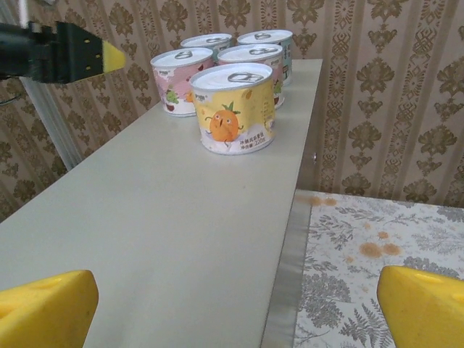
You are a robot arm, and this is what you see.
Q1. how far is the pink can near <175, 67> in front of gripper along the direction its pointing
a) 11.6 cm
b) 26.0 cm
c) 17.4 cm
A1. b

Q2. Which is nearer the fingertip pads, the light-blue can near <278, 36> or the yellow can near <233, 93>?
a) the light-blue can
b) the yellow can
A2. b

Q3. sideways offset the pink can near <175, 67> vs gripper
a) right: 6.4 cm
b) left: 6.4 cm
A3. b

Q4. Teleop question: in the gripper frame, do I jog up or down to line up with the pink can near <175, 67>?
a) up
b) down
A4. a

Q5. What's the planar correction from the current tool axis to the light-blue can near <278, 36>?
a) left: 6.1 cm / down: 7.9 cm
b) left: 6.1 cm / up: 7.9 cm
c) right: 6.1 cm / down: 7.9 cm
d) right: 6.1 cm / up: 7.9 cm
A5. d

